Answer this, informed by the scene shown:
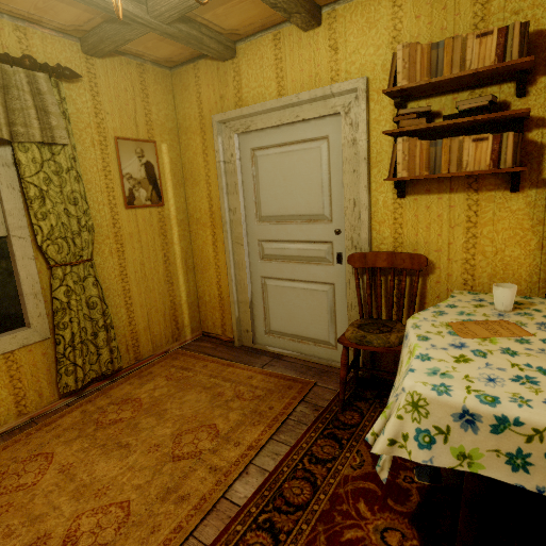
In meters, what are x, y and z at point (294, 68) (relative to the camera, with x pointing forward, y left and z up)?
(2.69, -0.17, 1.65)

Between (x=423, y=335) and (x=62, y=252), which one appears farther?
(x=62, y=252)

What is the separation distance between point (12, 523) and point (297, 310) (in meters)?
2.32

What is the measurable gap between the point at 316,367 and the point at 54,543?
208 cm

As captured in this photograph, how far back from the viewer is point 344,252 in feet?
9.38

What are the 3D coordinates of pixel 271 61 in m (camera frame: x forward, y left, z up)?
(2.79, 0.01, 1.77)

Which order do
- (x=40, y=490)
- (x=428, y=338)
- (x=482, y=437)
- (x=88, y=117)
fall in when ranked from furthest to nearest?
1. (x=88, y=117)
2. (x=40, y=490)
3. (x=428, y=338)
4. (x=482, y=437)

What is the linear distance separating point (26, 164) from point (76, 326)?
4.12 ft

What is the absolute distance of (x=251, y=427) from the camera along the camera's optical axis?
2396 millimetres

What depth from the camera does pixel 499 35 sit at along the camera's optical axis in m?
1.73

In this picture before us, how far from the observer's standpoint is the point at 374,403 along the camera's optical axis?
2536 mm

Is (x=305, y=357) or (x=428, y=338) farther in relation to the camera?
(x=305, y=357)

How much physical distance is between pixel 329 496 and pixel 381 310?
126cm

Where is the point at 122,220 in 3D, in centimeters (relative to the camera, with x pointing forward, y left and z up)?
(319, 138, 49)

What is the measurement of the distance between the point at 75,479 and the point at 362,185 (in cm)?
266

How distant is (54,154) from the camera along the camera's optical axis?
8.49 ft

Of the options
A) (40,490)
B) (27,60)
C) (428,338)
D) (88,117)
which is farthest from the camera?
(88,117)

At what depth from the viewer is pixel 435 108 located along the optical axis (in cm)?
218

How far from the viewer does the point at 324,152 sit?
2.77m

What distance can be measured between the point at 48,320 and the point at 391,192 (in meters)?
2.83

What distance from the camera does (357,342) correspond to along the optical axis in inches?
89.3

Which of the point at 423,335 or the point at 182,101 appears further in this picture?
the point at 182,101

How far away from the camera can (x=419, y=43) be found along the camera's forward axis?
197 cm
